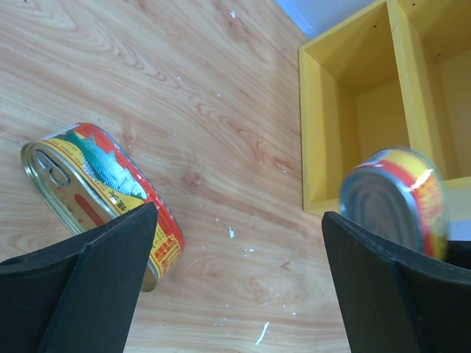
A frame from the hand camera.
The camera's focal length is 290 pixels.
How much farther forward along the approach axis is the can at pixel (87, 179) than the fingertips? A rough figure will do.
approx. 4 cm
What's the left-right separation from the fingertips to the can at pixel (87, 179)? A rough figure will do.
11 cm to the left
